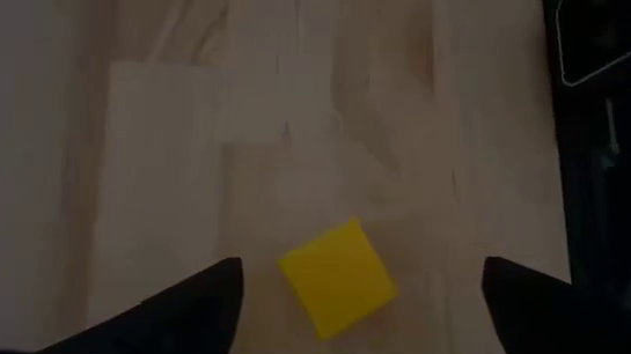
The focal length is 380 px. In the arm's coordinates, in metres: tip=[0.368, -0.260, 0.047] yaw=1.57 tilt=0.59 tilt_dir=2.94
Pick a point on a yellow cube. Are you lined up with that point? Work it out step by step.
Yellow cube: pixel (338, 278)
Spot straight below the gripper: (355, 280)
Error right in the image ≈ -0.005 m
Error up in the image ≈ 0.000 m
Image right, in the arm's axes = (cos(yaw), sin(yaw)) = (cos(1.57), sin(1.57)) = (0.001, 1.000)
Image up, in the arm's axes = (-sin(yaw), cos(yaw)) = (-1.000, 0.001)
Move = error right * image right + error up * image up = -0.005 * (0.001, 1.000) + 0.000 * (-1.000, 0.001) = (0.000, -0.005) m
Goal = tip + move = (0.368, -0.260) + (0.000, -0.005) = (0.368, -0.265) m
Distance to move = sqrt(0.000^2 + (-0.005)^2) = 0.005 m
Lined up (within 0.02 m)? 0.005 < 0.02, so yes
